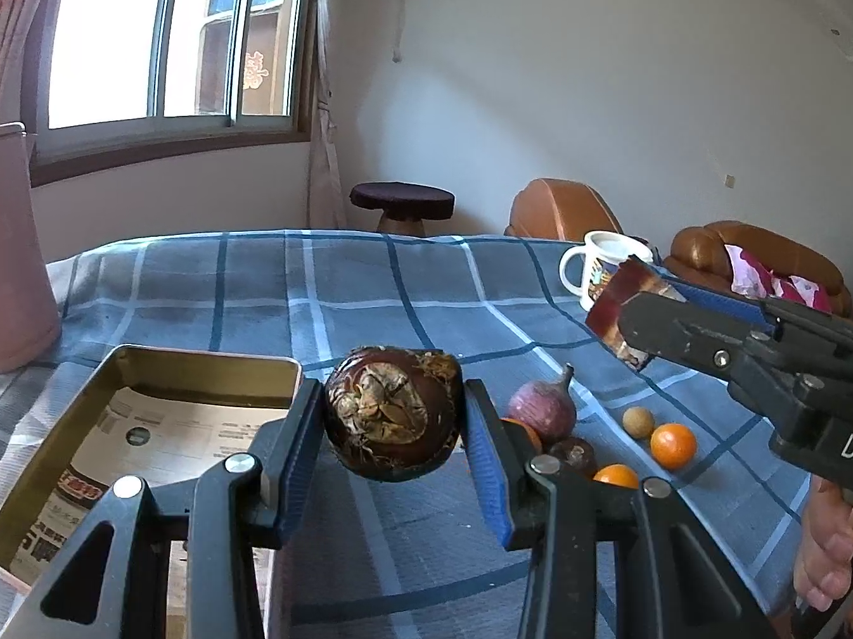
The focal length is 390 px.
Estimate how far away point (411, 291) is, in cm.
46.1
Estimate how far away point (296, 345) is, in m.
0.353
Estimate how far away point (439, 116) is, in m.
2.423
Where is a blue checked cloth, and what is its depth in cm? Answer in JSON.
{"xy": [322, 289], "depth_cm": 43.5}
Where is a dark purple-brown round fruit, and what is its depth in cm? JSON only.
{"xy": [393, 413], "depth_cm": 10.1}
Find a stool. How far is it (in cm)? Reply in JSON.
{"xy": [401, 204], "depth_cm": 214.8}
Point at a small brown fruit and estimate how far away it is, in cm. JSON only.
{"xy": [637, 420], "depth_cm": 25.5}
